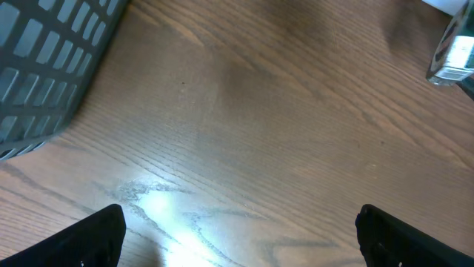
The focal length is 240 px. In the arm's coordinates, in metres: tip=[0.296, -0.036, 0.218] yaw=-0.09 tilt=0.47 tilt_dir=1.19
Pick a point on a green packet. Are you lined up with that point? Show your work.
Green packet: pixel (452, 67)
Spot straight below the gripper: (212, 157)
Gap right in the picture ~ 0.191 m
Gap up in the picture ~ 0.091 m
Picture right, in the arm's axes = (cos(yaw), sin(yaw)) = (cos(-0.09), sin(-0.09)) = (0.996, -0.090)
Picture up, in the arm's axes = (-sin(yaw), cos(yaw)) = (0.090, 0.996)
Move = gap right * picture right + gap up * picture up = 0.191 * (0.996, -0.090) + 0.091 * (0.090, 0.996) = (0.198, 0.073) m
Goal = tip + move = (0.296, -0.036) + (0.198, 0.073) = (0.494, 0.037) m
Length of the move = sqrt(0.198**2 + 0.073**2) = 0.211 m
Lined up (within 0.02 m)? 0.211 >= 0.02, so no
